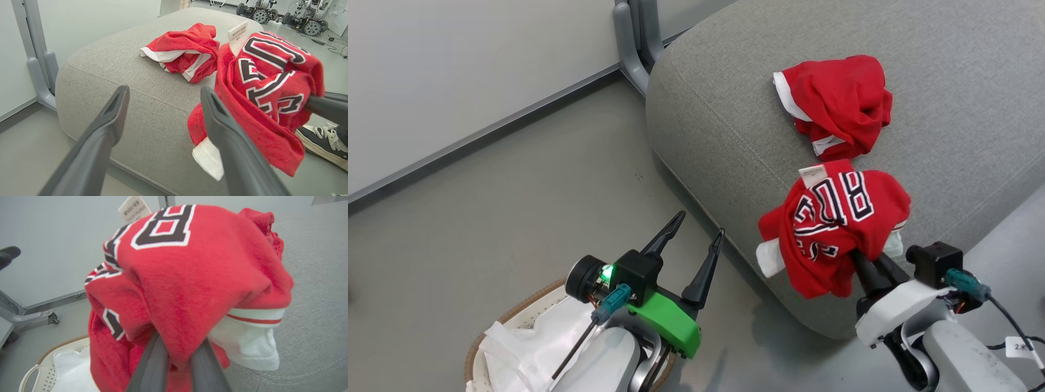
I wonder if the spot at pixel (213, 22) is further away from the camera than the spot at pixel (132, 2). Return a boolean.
false

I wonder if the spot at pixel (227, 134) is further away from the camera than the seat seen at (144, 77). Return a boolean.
false

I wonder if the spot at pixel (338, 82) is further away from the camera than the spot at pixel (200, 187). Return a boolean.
true

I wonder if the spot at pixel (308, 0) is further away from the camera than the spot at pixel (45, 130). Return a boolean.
true

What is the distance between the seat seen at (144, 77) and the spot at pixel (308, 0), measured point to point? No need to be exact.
141 inches

